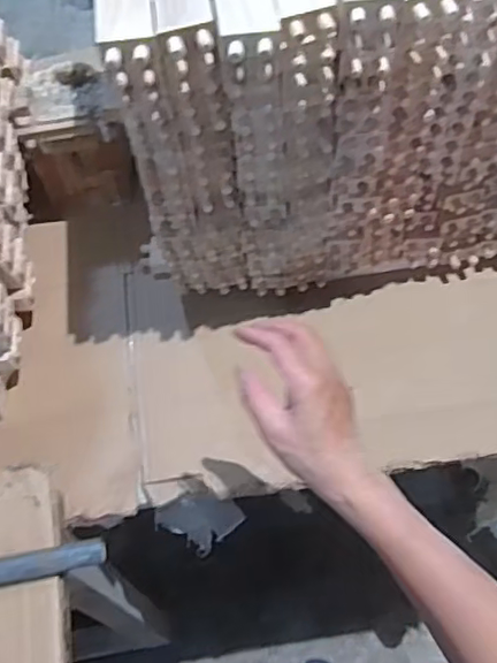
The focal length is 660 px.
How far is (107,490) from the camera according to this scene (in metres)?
0.686

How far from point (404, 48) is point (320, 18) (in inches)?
2.90

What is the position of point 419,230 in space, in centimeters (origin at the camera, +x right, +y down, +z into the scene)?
(19.4, -11.1, 76.1)

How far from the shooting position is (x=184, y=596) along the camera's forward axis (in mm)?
1277

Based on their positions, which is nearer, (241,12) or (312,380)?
(312,380)

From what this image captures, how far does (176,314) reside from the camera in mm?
794

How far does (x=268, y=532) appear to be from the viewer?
4.157 feet

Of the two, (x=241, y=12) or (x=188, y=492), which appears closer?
(x=241, y=12)

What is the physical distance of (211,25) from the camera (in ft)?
1.678

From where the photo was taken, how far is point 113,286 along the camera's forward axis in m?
0.820

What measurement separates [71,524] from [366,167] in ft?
1.514

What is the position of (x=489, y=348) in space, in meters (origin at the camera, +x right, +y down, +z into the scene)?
(0.312, 0.025, 0.855)

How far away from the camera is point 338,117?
588mm

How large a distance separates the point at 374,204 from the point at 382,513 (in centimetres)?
34.5

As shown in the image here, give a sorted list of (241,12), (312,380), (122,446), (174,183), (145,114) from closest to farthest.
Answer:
1. (312,380)
2. (241,12)
3. (145,114)
4. (174,183)
5. (122,446)

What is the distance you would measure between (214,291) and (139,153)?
231mm

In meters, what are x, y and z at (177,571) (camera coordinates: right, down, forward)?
(-0.143, 0.487, 1.292)

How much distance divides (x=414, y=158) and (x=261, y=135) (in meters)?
0.160

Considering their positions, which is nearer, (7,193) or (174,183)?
(174,183)

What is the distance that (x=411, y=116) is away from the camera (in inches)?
23.80

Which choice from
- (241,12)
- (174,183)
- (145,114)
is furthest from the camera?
(174,183)

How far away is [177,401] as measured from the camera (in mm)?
740

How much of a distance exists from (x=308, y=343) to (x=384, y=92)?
231mm
